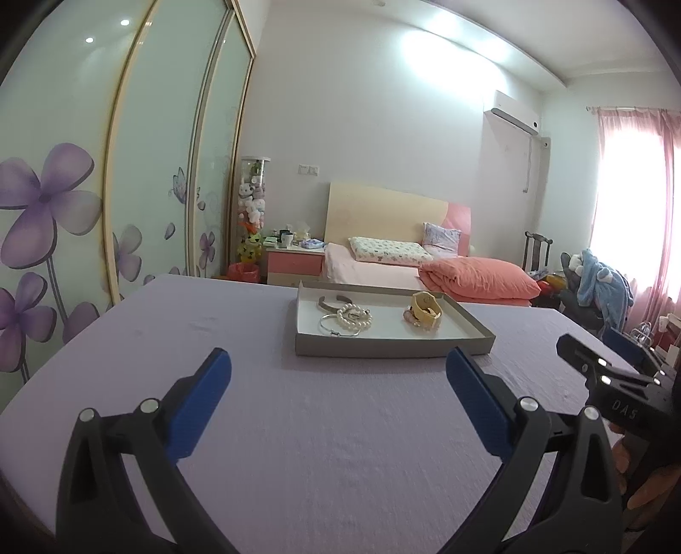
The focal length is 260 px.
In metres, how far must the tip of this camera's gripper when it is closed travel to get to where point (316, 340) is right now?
0.21

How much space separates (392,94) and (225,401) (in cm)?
271.7

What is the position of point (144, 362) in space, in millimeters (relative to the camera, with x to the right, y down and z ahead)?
(-253, 109, 256)

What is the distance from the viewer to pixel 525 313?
1.967ft

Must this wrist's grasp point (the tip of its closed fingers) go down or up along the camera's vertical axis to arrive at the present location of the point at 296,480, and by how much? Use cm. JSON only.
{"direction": "down", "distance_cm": 13.3}

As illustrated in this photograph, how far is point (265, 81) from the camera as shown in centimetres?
187.0

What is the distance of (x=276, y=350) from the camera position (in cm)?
34.5

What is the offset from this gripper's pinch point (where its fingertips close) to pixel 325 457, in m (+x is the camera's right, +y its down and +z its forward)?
(-0.012, 0.126, 0.065)

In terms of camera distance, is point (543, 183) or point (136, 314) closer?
point (136, 314)

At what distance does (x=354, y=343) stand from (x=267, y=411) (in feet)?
0.49

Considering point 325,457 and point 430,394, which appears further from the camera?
point 430,394

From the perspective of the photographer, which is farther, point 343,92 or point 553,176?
point 553,176

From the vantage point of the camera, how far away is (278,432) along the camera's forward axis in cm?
21.5

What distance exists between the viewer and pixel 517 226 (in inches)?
104.92

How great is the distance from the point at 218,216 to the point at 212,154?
54.4 cm

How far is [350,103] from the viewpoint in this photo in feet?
6.74

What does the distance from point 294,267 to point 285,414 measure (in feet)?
6.26

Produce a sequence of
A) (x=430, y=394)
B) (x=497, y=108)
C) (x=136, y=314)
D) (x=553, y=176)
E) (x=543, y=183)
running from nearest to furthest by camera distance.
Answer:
(x=430, y=394), (x=136, y=314), (x=497, y=108), (x=553, y=176), (x=543, y=183)

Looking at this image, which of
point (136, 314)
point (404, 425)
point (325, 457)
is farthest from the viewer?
point (136, 314)

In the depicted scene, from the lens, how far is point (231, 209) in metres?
2.17

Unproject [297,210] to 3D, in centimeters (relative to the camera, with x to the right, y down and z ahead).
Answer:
(-38.3, -62.0, 232.3)

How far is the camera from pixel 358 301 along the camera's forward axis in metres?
0.54

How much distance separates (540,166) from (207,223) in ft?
12.52

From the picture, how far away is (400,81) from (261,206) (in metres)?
1.86

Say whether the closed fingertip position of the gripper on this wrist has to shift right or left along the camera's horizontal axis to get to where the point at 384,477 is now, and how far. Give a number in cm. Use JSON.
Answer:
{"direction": "right", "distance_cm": 3.9}

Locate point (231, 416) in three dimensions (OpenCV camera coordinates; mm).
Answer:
(-109, 140, 221)

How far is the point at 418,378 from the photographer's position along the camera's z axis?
12.67 inches
